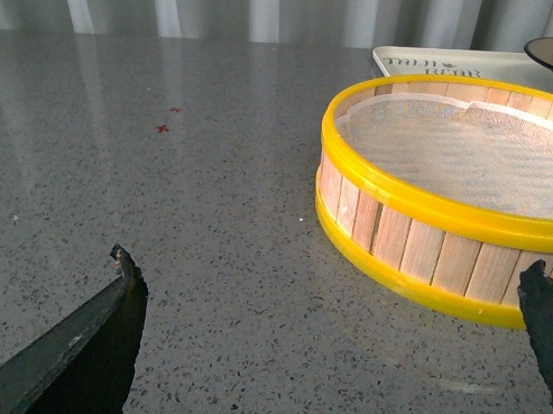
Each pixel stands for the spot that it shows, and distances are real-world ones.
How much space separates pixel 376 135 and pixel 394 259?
0.14 metres

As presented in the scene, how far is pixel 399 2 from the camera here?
26.60 inches

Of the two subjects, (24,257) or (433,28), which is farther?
(433,28)

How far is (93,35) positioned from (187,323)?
0.63m

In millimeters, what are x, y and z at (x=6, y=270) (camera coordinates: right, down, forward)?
(-155, 37, 261)

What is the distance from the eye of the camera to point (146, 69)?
576 millimetres

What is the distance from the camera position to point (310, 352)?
0.22 meters

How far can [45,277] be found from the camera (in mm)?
257

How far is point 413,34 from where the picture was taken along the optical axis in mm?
713

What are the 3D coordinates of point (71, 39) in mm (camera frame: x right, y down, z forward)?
(-315, -257, 684)

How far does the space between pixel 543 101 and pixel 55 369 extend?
39.6 cm

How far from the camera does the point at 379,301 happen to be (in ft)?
0.82

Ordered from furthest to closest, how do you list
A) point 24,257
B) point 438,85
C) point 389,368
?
1. point 438,85
2. point 24,257
3. point 389,368

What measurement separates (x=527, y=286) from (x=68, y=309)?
22.0 centimetres

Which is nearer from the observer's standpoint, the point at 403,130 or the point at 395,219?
the point at 395,219

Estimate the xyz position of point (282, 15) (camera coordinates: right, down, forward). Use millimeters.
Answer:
(9, -295, 676)

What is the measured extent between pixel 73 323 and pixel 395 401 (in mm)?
163

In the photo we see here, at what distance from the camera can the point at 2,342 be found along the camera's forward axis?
0.724ft

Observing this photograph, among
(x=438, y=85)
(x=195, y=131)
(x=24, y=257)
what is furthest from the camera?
(x=195, y=131)

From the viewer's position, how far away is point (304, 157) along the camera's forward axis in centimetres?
38.5

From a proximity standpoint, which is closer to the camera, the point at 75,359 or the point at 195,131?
the point at 75,359

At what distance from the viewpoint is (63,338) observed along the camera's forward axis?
0.08 m

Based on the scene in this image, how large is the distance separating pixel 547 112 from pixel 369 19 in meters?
0.40
